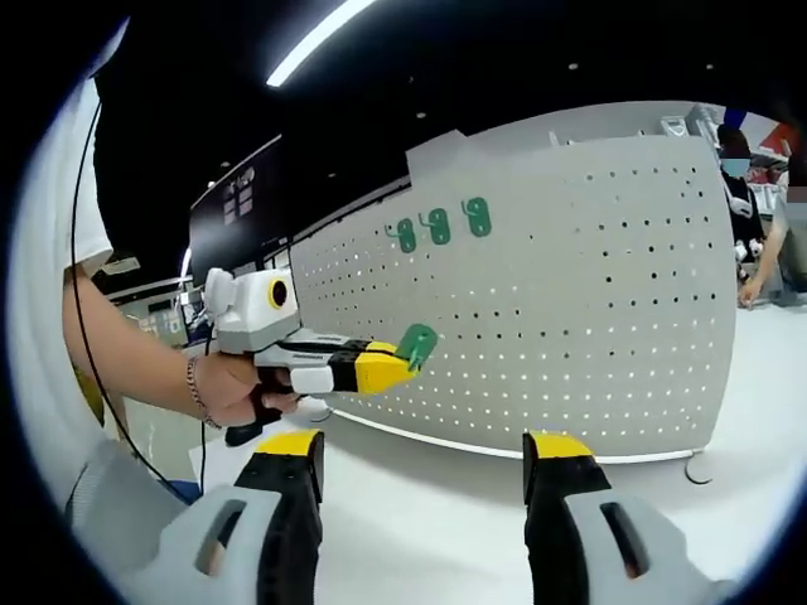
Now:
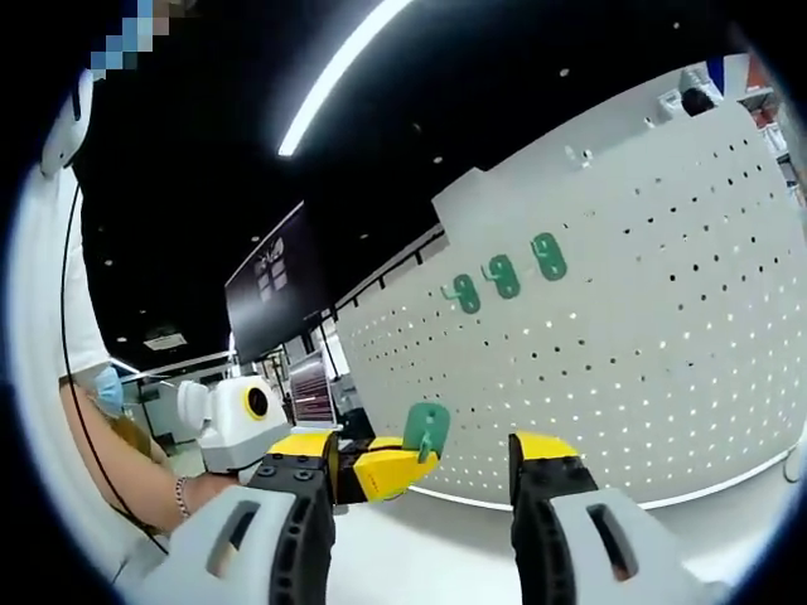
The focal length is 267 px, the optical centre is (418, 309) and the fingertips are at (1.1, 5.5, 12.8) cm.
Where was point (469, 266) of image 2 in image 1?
[413, 212]
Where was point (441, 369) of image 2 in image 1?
[375, 299]
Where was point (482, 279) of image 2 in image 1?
[418, 223]
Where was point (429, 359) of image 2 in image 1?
[366, 289]
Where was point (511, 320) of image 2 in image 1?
[438, 265]
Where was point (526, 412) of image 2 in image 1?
[451, 361]
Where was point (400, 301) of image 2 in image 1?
[351, 235]
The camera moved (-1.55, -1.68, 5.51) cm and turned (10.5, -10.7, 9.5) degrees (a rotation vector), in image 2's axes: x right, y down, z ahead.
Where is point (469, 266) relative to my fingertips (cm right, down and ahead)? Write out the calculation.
Match in image 1: (413, 212)
Lens distortion: too large to triangulate
Depth ≈ 28.5 cm
Right of the camera ≈ 5.6 cm
Down from the camera ≈ -4.7 cm
Offset = (right, down, depth) - fingertips = (5.6, -4.7, 28.5) - (1.1, 5.5, 12.8) = (4.5, -10.2, 15.7) cm
Between the fingers? no
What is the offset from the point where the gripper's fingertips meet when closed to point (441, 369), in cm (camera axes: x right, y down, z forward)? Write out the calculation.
Match in image 1: (375, 299)
Lens distortion: too large to triangulate
Depth ≈ 34.0 cm
Right of the camera ≈ 3.0 cm
Down from the camera ≈ 7.8 cm
Offset = (right, down, depth) - fingertips = (3.0, 7.8, 34.0) - (1.1, 5.5, 12.8) = (1.9, 2.3, 21.2) cm
Between the fingers? no
